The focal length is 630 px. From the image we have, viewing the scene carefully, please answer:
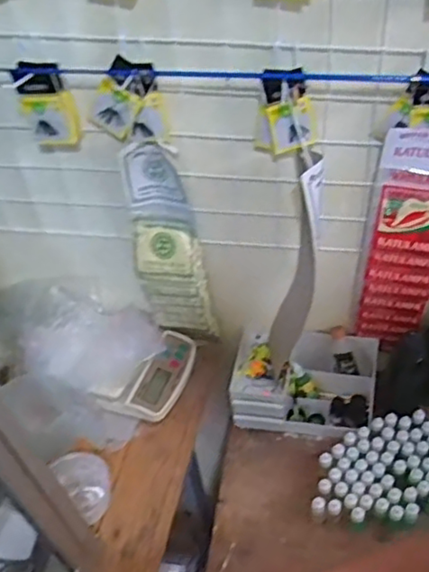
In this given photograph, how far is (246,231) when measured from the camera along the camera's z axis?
35.72 inches

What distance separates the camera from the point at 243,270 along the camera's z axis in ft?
3.148

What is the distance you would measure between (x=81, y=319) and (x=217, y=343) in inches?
8.64

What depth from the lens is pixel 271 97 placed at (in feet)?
2.419

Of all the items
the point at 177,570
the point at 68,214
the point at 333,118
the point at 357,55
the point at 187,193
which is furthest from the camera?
the point at 177,570

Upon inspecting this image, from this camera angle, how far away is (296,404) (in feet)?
3.337

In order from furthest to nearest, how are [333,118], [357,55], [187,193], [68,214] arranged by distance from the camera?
[68,214]
[187,193]
[333,118]
[357,55]

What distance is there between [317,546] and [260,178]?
527 mm

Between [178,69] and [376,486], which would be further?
[376,486]

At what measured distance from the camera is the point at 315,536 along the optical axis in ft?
2.908

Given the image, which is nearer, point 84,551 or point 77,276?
point 84,551

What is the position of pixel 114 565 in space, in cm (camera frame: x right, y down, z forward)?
(-12.7, 35.2, 78.1)

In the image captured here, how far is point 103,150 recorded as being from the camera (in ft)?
2.791

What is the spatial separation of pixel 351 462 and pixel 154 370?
0.331 metres

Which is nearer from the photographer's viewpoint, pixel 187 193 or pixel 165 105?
pixel 165 105

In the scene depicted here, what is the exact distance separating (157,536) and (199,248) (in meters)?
0.402

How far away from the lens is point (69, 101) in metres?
0.788

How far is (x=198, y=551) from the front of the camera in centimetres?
121.2

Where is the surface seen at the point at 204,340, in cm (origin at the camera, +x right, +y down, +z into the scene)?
(-1.6, 9.0, 104.7)

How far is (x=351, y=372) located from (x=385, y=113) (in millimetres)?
436

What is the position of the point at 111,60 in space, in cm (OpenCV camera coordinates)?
(-11.4, -25.2, 76.6)

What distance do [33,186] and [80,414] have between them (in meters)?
0.324

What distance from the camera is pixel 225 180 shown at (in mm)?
852
